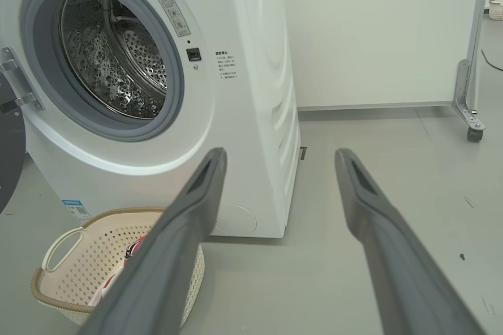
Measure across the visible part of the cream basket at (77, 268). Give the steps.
Physical span ≈ 23.9 cm
Edges: (51, 306), (121, 209)
Apparent span = √((121 - 51)² + (306 - 209)²) = 120 px
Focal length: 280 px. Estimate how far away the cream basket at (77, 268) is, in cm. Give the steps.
Distance = focal length · physical span / apparent span = 280 · 23.9 / 120 = 55.8 cm
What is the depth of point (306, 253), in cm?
67.2
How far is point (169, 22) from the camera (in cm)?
46.4
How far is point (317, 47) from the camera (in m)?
1.05
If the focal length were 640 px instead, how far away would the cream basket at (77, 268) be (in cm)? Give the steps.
Distance = focal length · physical span / apparent span = 640 · 23.9 / 120 = 127.5 cm
